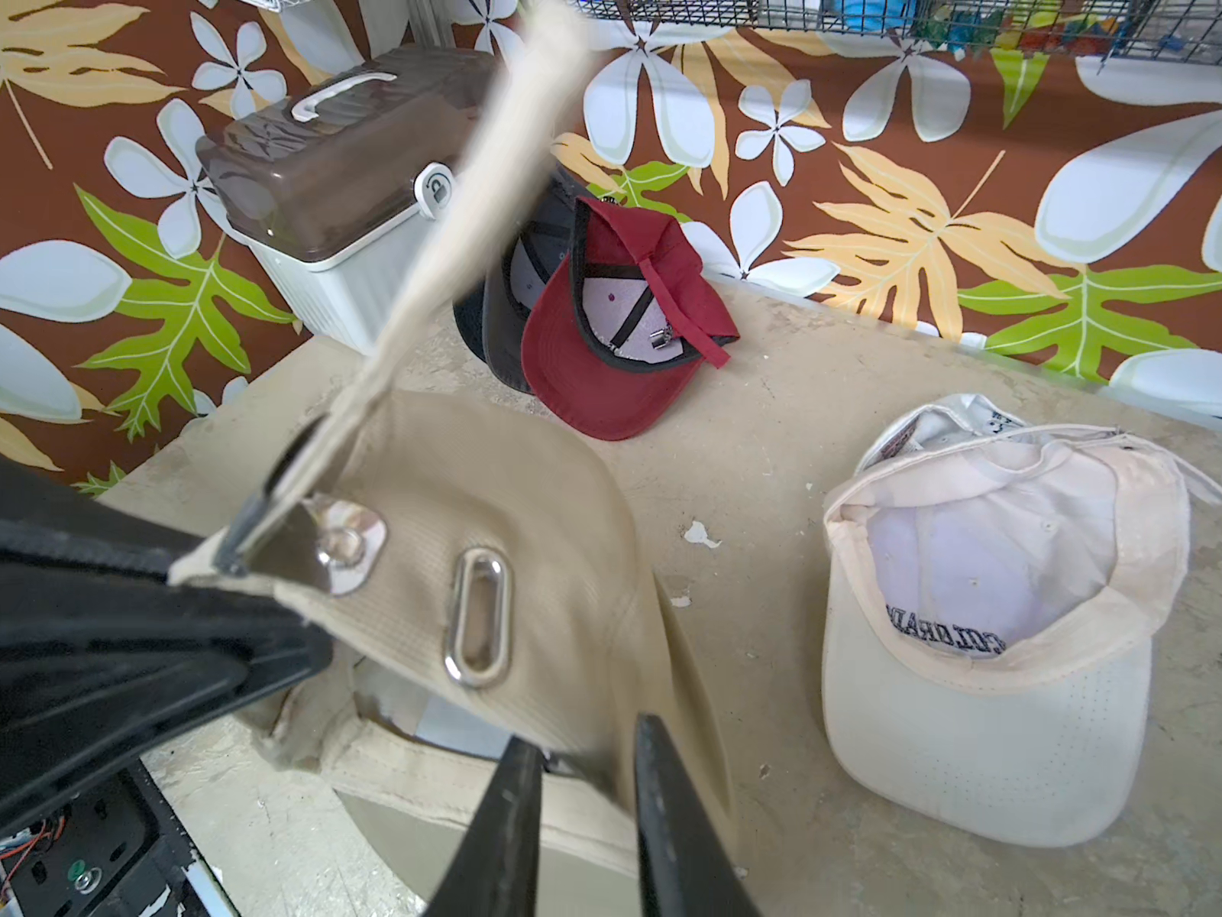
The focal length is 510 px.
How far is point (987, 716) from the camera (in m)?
0.315
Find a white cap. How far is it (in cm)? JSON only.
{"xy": [1007, 536], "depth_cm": 38.6}
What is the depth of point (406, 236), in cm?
58.8
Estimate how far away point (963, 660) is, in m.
0.335
